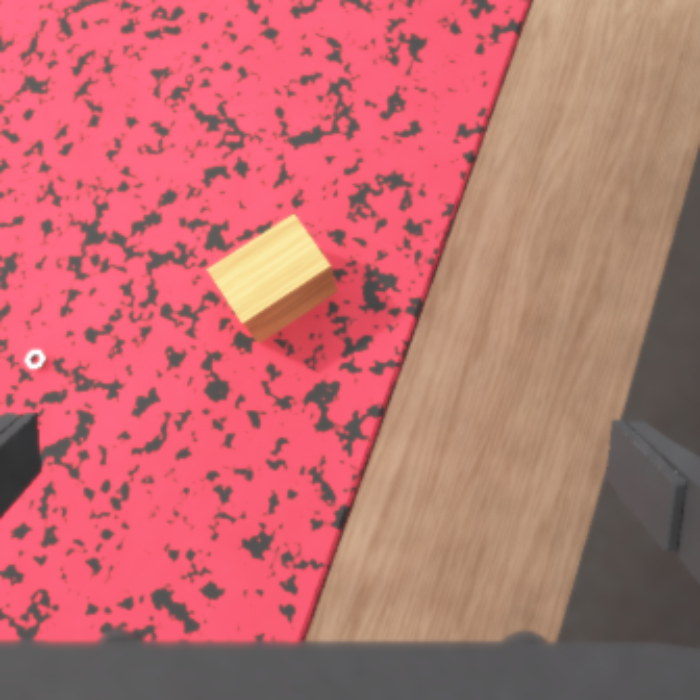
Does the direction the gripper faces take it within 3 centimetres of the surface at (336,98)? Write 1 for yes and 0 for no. 0
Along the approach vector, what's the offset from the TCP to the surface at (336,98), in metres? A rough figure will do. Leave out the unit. 0.36
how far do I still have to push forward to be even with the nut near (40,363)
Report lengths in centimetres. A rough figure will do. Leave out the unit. 30
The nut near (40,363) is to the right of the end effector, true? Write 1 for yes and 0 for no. 0
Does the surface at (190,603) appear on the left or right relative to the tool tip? left
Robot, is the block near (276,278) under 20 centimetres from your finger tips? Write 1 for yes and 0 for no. 0
